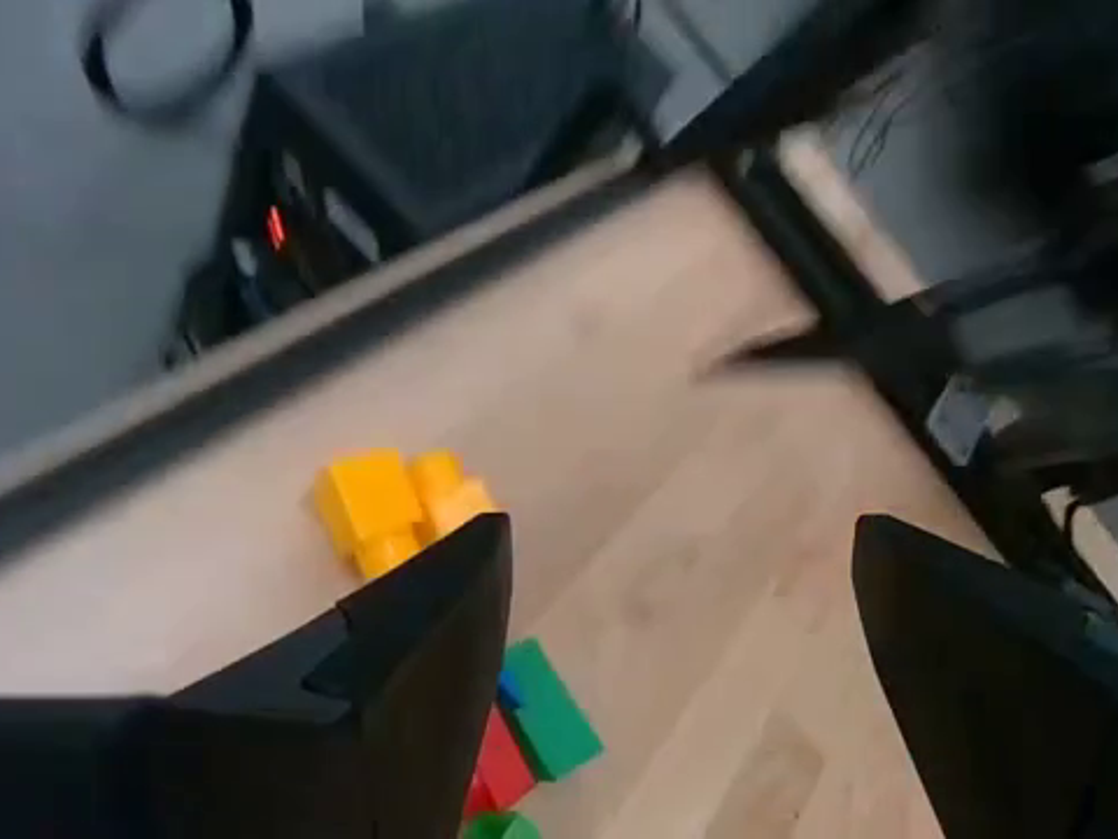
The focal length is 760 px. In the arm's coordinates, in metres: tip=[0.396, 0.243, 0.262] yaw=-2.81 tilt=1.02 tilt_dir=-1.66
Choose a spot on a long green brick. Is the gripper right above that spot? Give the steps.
Long green brick: pixel (557, 737)
Where the gripper would land: (286, 760)
Error right in the image ≈ 0.110 m
Error up in the image ≈ 0.015 m
Image right, in the arm's axes = (cos(yaw), sin(yaw)) = (cos(-2.81), sin(-2.81)) = (-0.946, -0.326)
Image up, in the arm's axes = (-sin(yaw), cos(yaw)) = (0.326, -0.946)
Move = error right × image right + error up × image up = 0.110 × (-0.946, -0.326) + 0.015 × (0.326, -0.946) = (-0.099, -0.050) m
New position = tip + move = (0.396, 0.243) + (-0.099, -0.050) = (0.297, 0.193) m
Length of the move = √((-0.099)² + (-0.050)²) = 0.111 m
Lined up (within 0.02 m)? 0.111 ≥ 0.02, so no
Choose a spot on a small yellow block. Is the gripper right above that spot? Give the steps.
Small yellow block: pixel (371, 511)
Where the gripper would land: (286, 760)
Error right in the image ≈ 0.007 m
Error up in the image ≈ 0.097 m
Image right, in the arm's axes = (cos(yaw), sin(yaw)) = (cos(-2.81), sin(-2.81)) = (-0.946, -0.326)
Image up, in the arm's axes = (-sin(yaw), cos(yaw)) = (0.326, -0.946)
Move = error right × image right + error up × image up = 0.007 × (-0.946, -0.326) + 0.097 × (0.326, -0.946) = (0.025, -0.094) m
New position = tip + move = (0.396, 0.243) + (0.025, -0.094) = (0.421, 0.149) m
Length of the move = √(0.025² + (-0.094)²) = 0.097 m
Lined up (within 0.02 m)? 0.097 ≥ 0.02, so no
